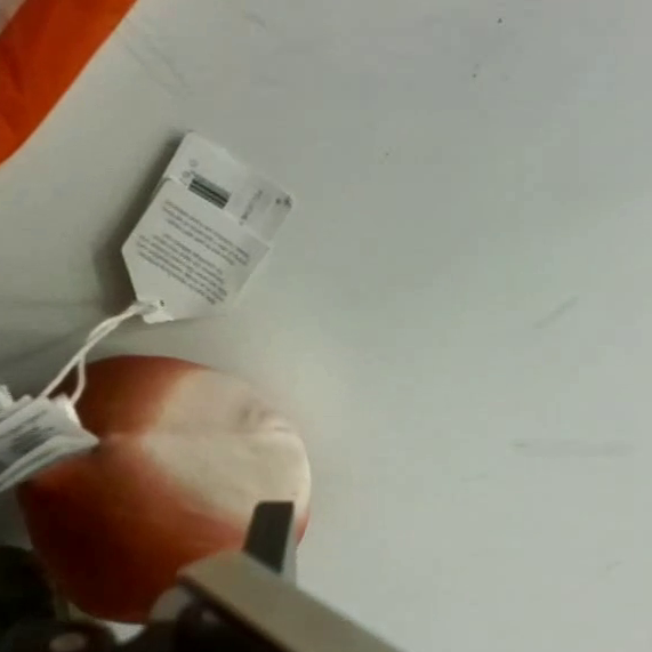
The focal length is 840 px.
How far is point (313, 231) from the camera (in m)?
0.23
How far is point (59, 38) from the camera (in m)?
0.19
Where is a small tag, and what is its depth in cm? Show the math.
Position in the image: (200, 243)
Opposite edges: (154, 322), (243, 165)
Span in the image = √((243 − 154)² + (322 − 165)²) = 180 px
Real span ≈ 5.3 cm
Distance from the camera = focal length × real span ÷ span in the image = 840 × 5.3 ÷ 180 = 24.7 cm
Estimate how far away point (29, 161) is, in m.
0.23
